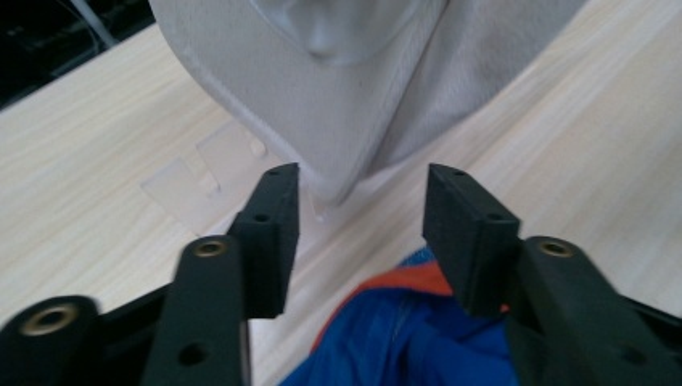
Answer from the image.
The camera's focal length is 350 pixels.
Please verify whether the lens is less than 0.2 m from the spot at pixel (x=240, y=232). Yes.
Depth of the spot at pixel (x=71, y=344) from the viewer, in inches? 2.1 in.
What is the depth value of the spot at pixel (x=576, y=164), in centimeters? 22.8 cm.
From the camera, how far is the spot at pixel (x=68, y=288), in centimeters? 23.4 cm.
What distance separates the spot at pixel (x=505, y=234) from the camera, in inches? 3.0 in.
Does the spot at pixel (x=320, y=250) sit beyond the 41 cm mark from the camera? No.
